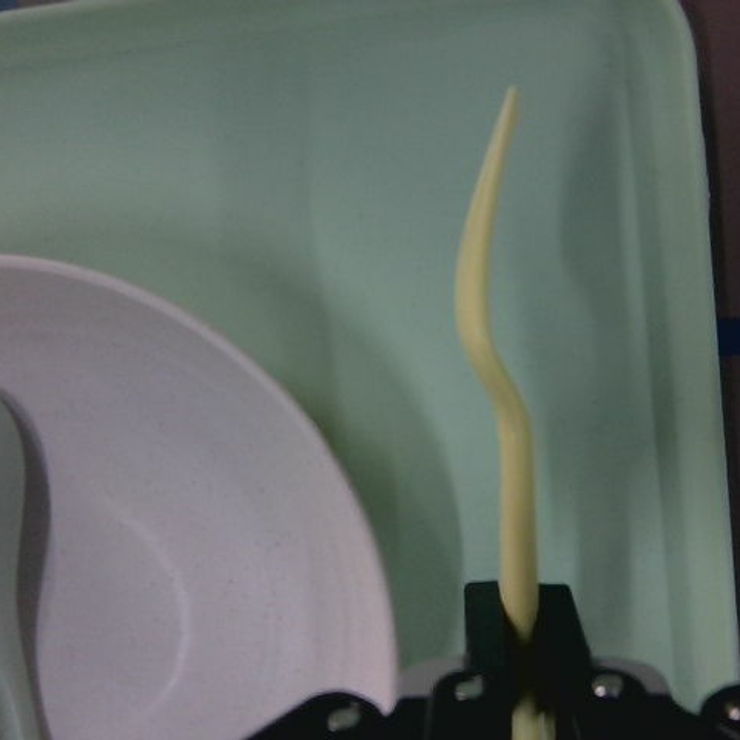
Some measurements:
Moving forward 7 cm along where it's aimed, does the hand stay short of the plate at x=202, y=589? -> no
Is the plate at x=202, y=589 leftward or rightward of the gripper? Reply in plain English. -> In this image, the plate at x=202, y=589 sits on the gripper's left.
